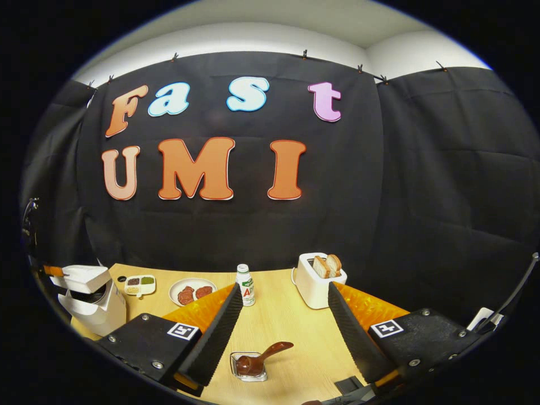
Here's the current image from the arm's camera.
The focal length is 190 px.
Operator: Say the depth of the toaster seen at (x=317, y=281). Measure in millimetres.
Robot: 488 millimetres.
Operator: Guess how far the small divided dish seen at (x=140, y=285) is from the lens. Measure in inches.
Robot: 22.7 inches.
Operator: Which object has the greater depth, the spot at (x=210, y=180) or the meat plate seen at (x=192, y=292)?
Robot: The spot at (x=210, y=180).
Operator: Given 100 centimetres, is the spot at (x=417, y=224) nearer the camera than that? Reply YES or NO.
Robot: YES.
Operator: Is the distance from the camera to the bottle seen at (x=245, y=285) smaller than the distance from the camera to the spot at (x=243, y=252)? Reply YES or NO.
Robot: YES.
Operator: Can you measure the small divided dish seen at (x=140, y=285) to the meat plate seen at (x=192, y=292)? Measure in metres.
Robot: 0.275 metres.
